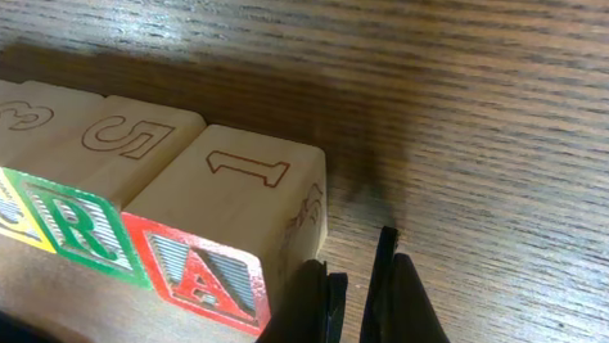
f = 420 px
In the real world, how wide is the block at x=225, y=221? roughly 3.4 centimetres
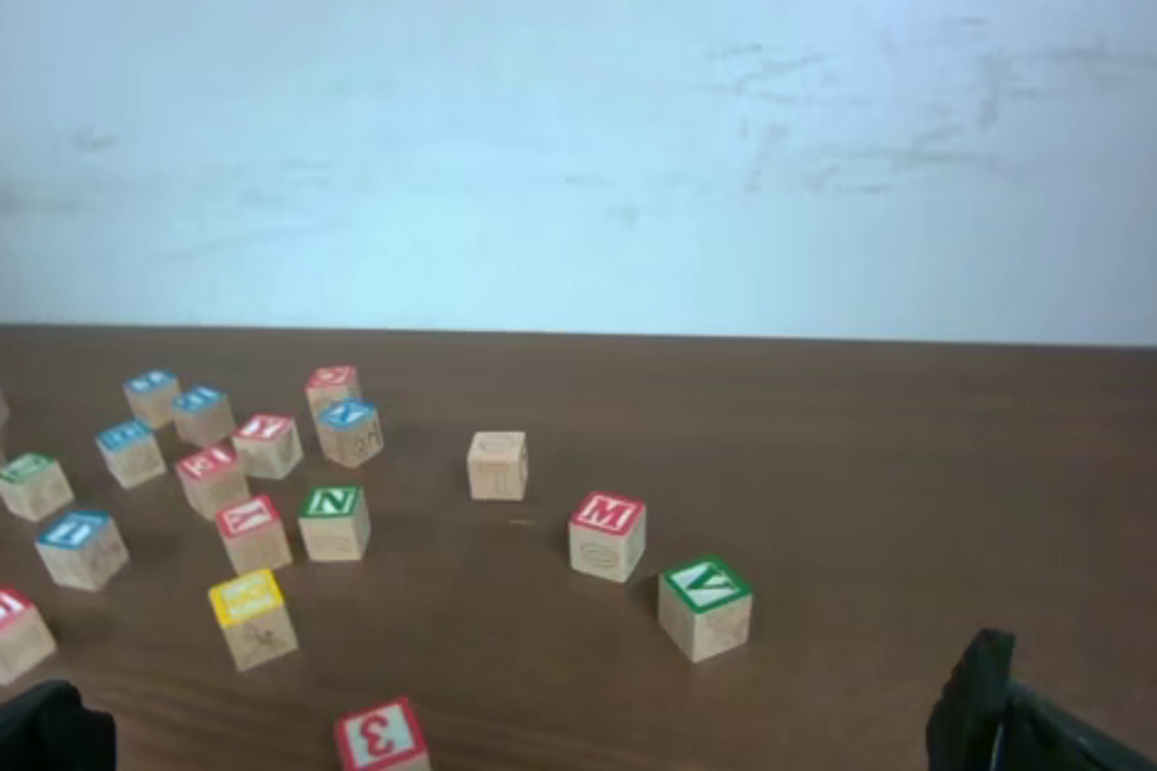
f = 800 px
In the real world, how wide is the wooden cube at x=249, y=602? roughly 2.9 centimetres
